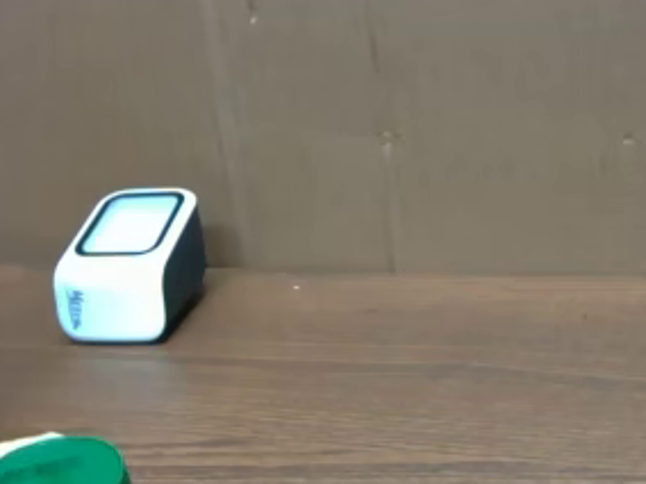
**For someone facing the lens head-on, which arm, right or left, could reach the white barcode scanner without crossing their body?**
right

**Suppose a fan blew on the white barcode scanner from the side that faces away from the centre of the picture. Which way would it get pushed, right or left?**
right

